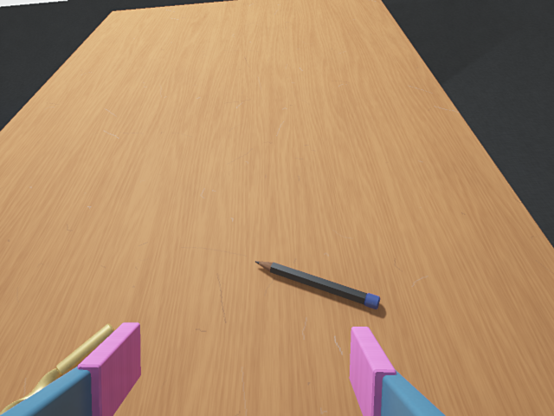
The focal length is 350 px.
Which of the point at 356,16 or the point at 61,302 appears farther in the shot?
the point at 356,16

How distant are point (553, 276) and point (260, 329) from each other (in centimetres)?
19.3

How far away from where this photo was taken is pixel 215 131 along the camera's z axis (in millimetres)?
374

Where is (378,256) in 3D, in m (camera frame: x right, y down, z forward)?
(0.072, 0.034, 0.249)

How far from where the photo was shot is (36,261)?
0.884ft

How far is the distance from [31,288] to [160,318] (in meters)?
0.10

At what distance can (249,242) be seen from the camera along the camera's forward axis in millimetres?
267

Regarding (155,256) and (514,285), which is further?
(155,256)

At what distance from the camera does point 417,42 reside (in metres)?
2.52

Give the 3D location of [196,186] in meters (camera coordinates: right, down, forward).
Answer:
(-0.073, -0.019, 0.315)

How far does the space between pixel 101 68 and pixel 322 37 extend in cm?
32.8

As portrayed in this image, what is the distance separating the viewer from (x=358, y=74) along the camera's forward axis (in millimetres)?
439

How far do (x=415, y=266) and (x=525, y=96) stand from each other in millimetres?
2221

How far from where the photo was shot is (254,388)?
19.5 cm

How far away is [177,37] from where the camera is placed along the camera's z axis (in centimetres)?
57.2

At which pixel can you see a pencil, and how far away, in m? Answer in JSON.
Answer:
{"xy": [322, 284], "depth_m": 0.228}

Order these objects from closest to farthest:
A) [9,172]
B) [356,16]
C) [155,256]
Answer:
[155,256] < [9,172] < [356,16]

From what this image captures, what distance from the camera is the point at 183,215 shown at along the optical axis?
0.29 metres
